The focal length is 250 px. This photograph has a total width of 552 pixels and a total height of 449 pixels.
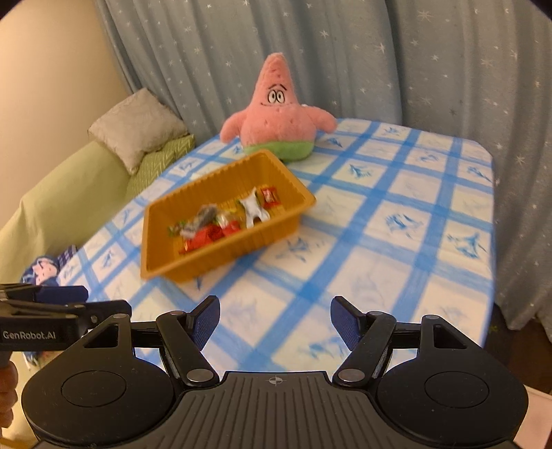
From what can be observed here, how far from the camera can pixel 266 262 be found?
38.2 centimetres

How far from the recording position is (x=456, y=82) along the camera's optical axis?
450 mm

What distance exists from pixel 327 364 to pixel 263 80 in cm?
52.8

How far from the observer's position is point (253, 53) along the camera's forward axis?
733mm

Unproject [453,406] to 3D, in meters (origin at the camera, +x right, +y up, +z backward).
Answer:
(0.040, -0.038, -0.038)

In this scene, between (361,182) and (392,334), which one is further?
(361,182)

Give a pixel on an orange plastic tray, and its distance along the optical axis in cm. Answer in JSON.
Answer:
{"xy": [220, 257], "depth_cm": 37.7}

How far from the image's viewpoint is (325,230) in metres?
0.396

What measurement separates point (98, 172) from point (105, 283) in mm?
1023

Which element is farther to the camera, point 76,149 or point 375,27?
point 76,149

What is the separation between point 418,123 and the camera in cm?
61.8

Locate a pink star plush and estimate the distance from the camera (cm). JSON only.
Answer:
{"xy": [276, 117], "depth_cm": 47.4}

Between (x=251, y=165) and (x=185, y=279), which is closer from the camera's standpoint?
(x=185, y=279)

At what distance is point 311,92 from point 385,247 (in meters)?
0.666

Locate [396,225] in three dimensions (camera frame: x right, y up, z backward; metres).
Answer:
(0.184, 0.021, -0.364)

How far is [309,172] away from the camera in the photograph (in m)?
0.519

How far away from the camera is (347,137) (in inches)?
23.78

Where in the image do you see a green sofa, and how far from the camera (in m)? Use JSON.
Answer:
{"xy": [69, 193], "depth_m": 1.026}

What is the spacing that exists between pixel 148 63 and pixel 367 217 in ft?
4.703

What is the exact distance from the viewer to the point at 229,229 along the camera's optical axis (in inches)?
15.88
